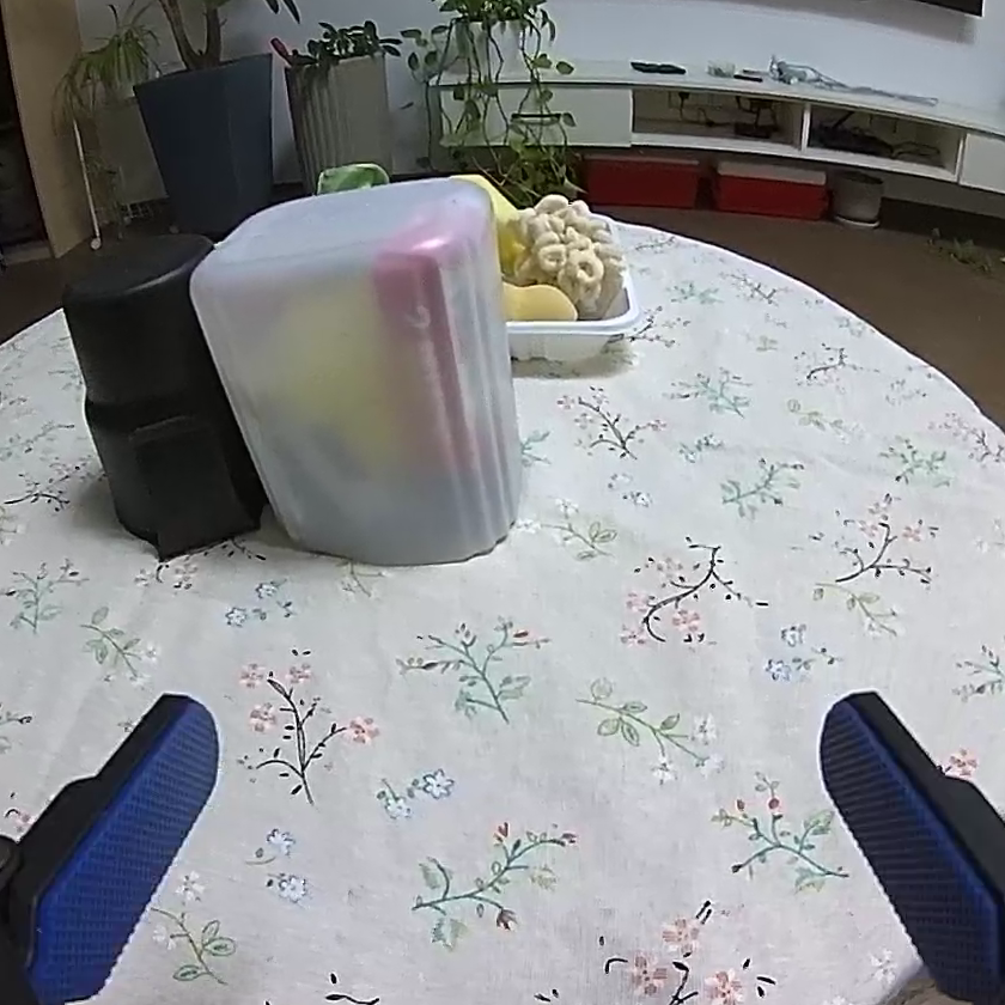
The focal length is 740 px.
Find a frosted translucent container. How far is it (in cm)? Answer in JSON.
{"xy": [351, 316], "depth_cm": 22.5}
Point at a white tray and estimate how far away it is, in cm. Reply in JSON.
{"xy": [530, 337], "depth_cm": 37.9}
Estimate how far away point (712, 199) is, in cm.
200.1
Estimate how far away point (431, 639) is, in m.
0.255
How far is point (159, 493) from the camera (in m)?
0.276
